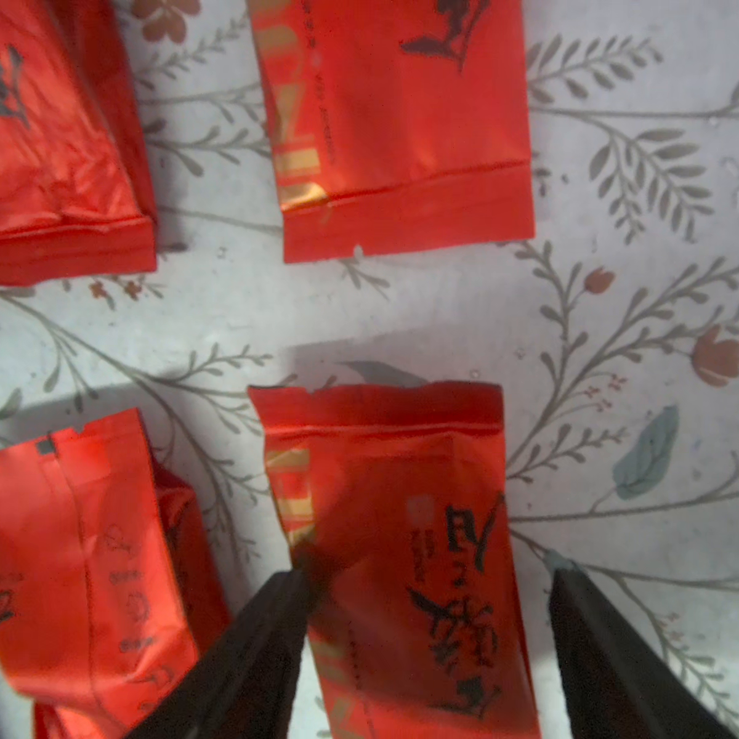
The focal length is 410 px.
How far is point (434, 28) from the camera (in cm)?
7.7
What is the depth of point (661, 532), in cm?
10.2
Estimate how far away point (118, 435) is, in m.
0.089
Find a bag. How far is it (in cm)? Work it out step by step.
Position in the image: (406, 593)
Endpoints: (307, 572), (510, 549)
Span in the image = sqrt((510 - 307)^2 + (572 - 549)^2) = 204 px
True span ≈ 4.6 cm
Depth = focal length * true span / span in the image = 410 * 4.6 / 204 = 9.2 cm
